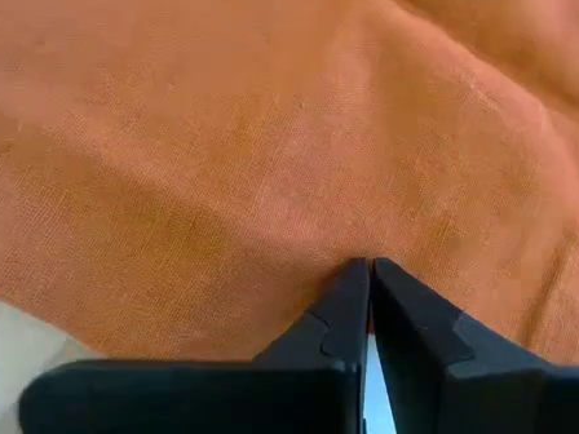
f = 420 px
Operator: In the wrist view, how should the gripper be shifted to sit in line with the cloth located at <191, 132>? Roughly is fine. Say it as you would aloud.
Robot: left: thirty-nine millimetres, then up: thirty-eight millimetres
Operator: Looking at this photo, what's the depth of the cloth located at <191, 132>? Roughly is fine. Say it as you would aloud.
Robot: ninety-seven millimetres
